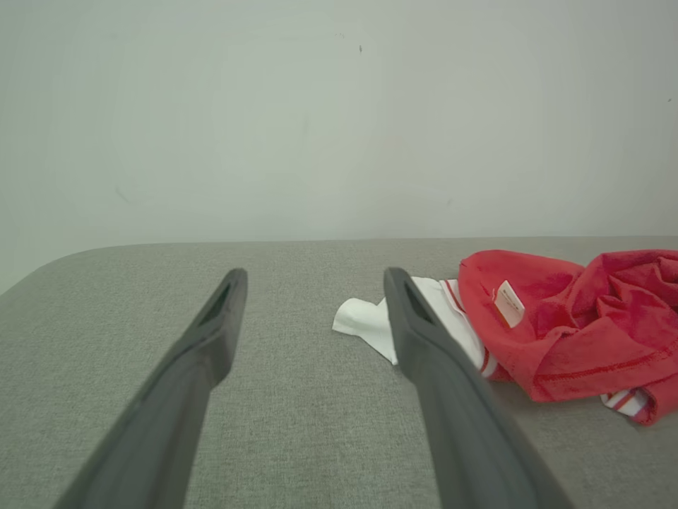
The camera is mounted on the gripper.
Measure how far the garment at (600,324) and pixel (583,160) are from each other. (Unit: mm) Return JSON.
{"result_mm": 518}
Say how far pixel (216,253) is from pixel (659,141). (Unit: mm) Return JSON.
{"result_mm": 785}
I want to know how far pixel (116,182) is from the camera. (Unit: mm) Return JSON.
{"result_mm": 532}
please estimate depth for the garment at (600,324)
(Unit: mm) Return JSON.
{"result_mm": 239}
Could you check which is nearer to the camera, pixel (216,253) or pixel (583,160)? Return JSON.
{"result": "pixel (216,253)"}
